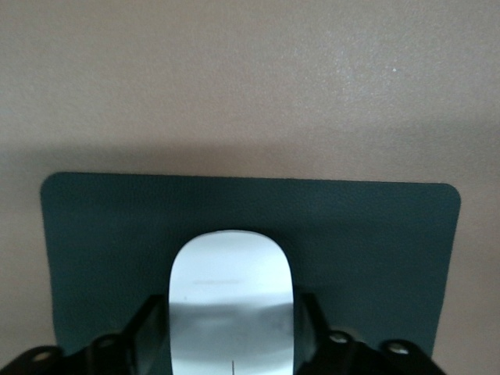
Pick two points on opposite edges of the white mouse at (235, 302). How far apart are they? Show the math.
Actual span ≈ 5.8 cm
Edges: (168, 302), (293, 302)
Span in pixels = 293 − 168 = 125 px
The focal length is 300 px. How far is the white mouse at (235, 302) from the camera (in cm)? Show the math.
Distance from the camera = focal length × actual span / span in pixels = 300 × 5.8 / 125 = 13.9 cm
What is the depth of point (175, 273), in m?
0.139
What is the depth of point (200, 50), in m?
0.134
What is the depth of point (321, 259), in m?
0.157
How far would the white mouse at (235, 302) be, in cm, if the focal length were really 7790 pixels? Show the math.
Distance from the camera = focal length × actual span / span in pixels = 7790 × 5.8 / 125 = 361.5 cm
